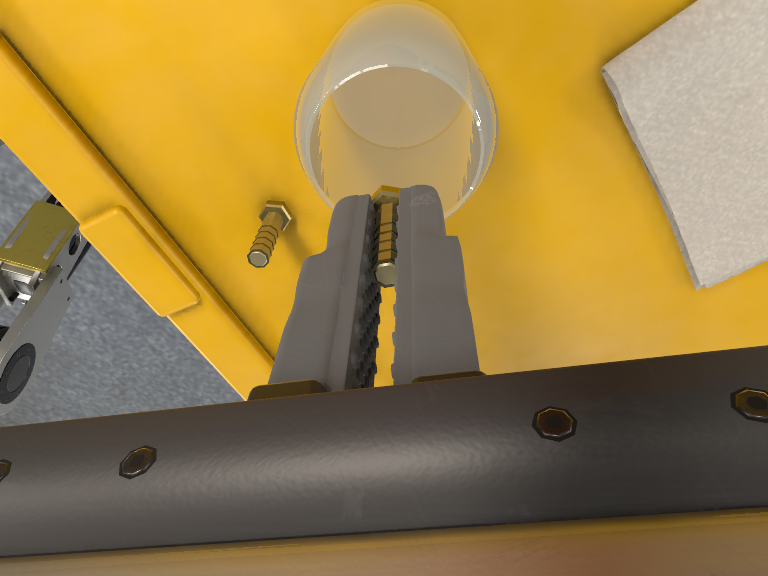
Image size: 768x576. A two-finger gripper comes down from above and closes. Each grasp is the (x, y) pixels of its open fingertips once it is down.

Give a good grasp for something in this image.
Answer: [[242, 212], [302, 237]]

